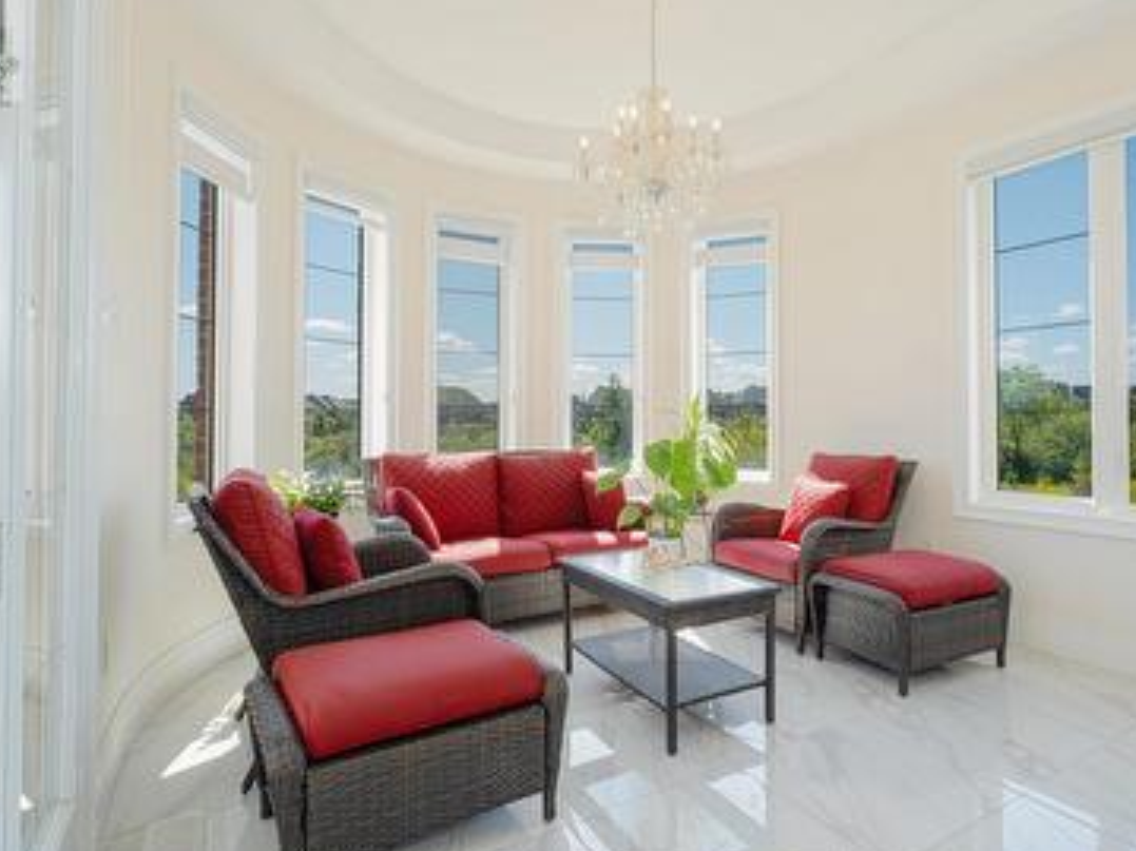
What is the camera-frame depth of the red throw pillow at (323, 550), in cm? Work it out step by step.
Edges: (313, 509), (334, 589)
Real size across the line of sight ~ 27.9 cm
Size in the image = sqrt((334 - 313)**2 + (589 - 509)**2) = 83 px
Focal length ~ 690 px
Distance from the camera = focal length * real size / size in the image = 690 * 27.9 / 83 = 231.9 cm
